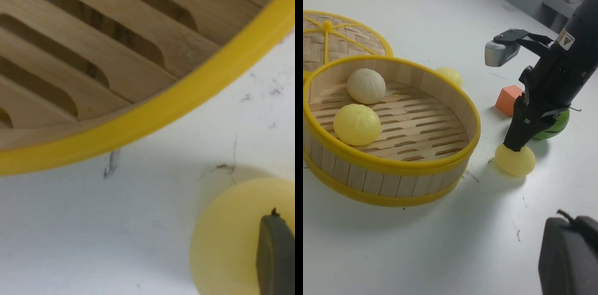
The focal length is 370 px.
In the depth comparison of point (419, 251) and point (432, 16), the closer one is point (419, 251).
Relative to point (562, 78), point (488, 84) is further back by 31.7 cm.
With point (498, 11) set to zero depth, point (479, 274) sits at -68.9 cm.
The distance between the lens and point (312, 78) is 45.1 cm.
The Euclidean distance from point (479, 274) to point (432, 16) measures 70.3 cm.
